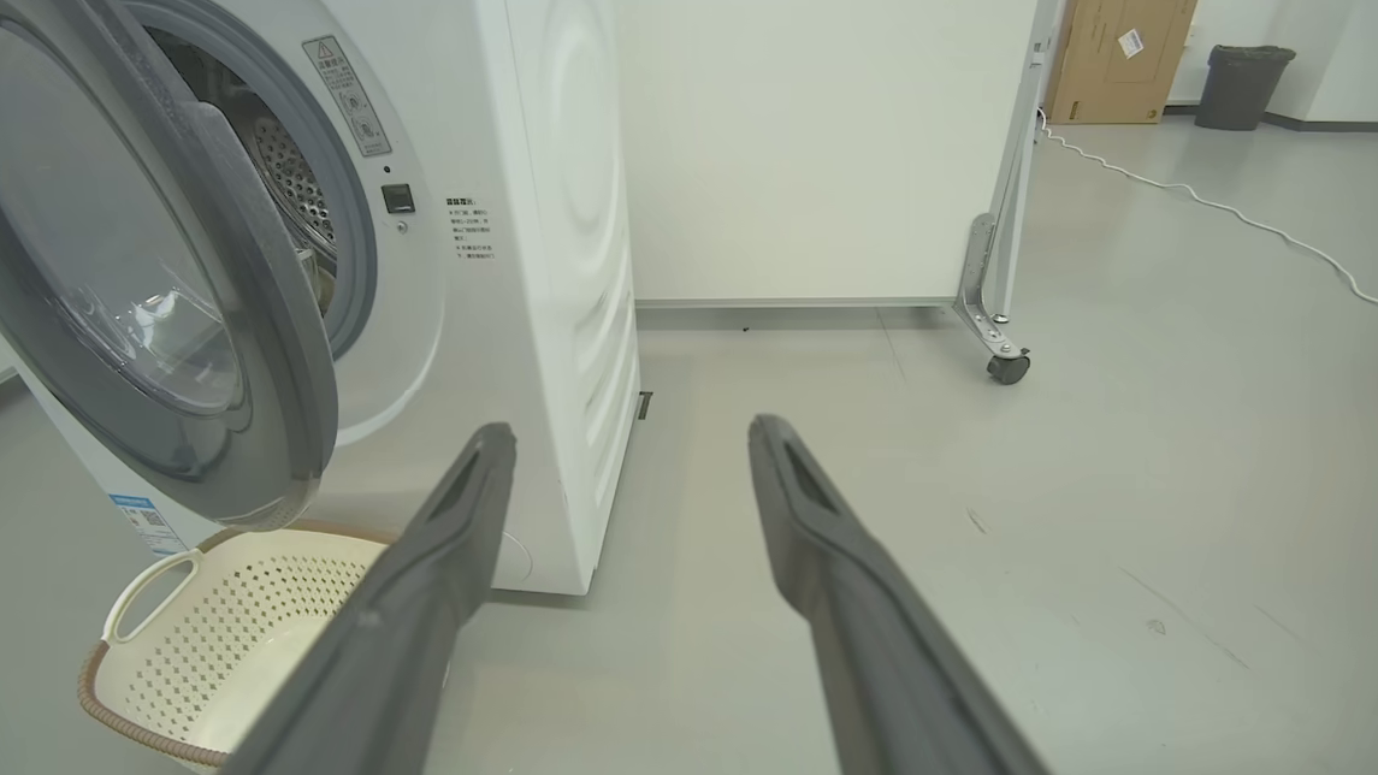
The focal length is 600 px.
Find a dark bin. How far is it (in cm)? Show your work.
Pixel: (1243, 86)
Edges: (1206, 79), (1273, 94)
Size in the image = √((1273 − 1206)² + (94 − 79)²) = 69 px
Physical size ≈ 26.2 cm
Distance from the camera = focal length × physical size ÷ size in the image = 600 × 26.2 ÷ 69 = 227.8 cm
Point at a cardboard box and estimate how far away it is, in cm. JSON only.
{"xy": [1129, 29], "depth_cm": 217.0}
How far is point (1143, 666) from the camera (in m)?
0.556
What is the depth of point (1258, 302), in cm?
112.7
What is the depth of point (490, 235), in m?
0.434
